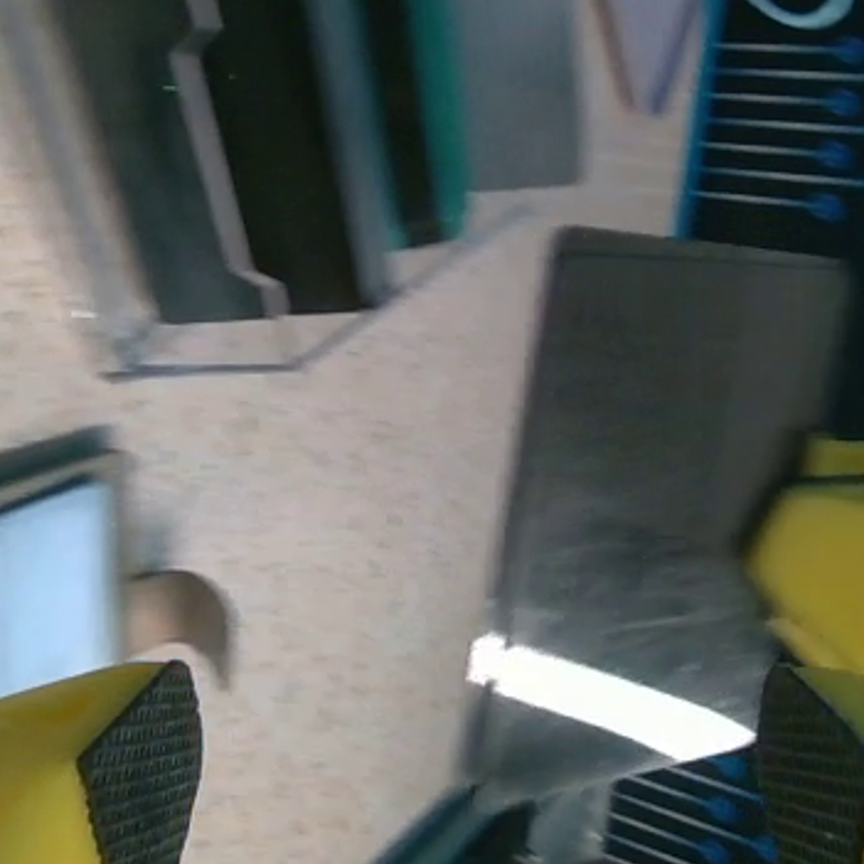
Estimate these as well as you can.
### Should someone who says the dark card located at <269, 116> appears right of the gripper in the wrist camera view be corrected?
yes

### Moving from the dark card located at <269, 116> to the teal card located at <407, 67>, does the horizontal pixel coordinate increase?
yes

